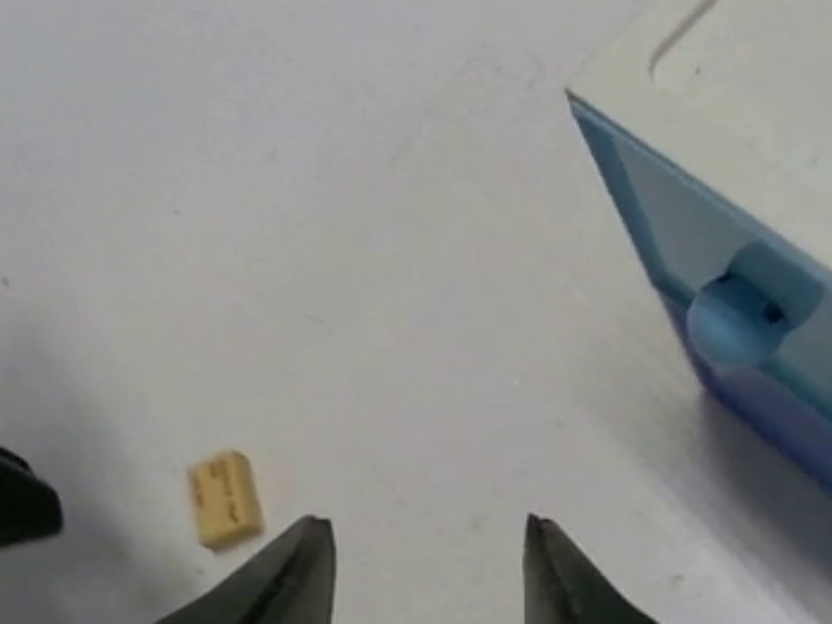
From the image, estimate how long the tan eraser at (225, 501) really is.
Taking its longest dimension, the tan eraser at (225, 501) measures about 3.5 cm.
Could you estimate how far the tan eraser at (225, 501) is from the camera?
Relative to the camera, the tan eraser at (225, 501) sits at a depth of 34.9 cm.
